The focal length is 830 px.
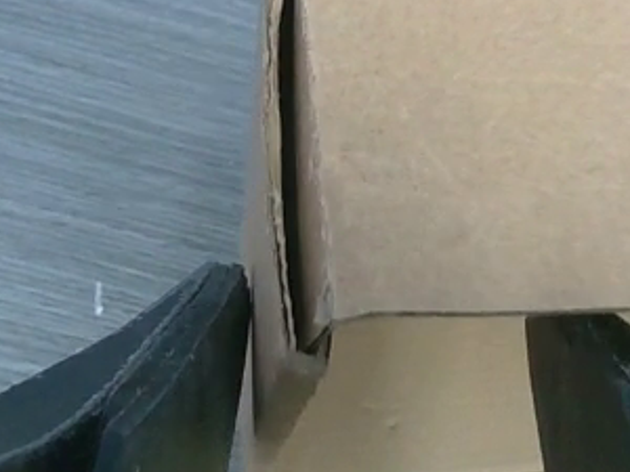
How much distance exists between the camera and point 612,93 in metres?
0.116

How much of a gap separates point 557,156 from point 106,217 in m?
0.197

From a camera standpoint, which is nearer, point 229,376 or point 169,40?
point 229,376

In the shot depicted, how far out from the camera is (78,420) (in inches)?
3.25

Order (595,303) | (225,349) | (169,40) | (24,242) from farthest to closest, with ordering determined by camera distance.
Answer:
(169,40)
(24,242)
(225,349)
(595,303)

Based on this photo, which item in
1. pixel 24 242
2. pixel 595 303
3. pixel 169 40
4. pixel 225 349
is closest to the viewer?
pixel 595 303

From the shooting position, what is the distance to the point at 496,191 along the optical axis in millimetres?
108

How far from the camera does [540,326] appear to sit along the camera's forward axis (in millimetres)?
133

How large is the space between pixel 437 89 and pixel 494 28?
0.015m

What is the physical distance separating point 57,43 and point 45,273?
84 mm

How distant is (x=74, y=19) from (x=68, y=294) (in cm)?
10.1

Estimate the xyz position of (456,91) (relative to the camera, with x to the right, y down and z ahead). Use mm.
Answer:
(20, -20, 114)

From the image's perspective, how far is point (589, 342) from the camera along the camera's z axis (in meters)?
0.103

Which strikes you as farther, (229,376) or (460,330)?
(460,330)

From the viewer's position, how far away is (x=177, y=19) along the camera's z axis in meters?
0.306

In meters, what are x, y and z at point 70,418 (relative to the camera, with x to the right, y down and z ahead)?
(-0.023, 0.018, 0.084)

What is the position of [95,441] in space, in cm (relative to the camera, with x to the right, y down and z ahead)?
(-2.0, 1.9, 8.0)

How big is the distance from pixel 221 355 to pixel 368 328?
0.491 ft

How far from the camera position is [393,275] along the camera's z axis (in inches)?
4.04

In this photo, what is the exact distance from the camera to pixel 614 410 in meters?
0.089

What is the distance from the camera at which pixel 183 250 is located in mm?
278

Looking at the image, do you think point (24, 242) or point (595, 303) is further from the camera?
point (24, 242)

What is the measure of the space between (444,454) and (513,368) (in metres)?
0.038
